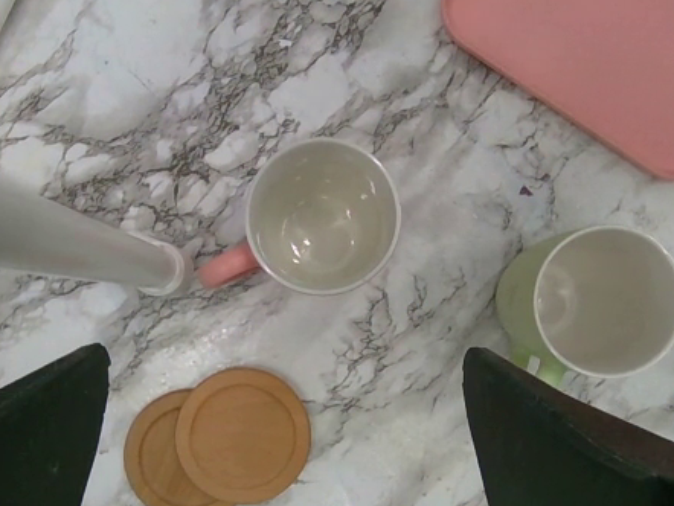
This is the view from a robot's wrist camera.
To slide the green mug near (589, 301) horizontally in the image until it touches the pink mug near (322, 209), which way does the green mug near (589, 301) move, left or right? Return JSON.
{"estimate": "left"}
If this photo were mirrored left-to-right, would the pink mug near (322, 209) then appear to the right of the green mug near (589, 301)? Return JSON.
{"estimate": "yes"}
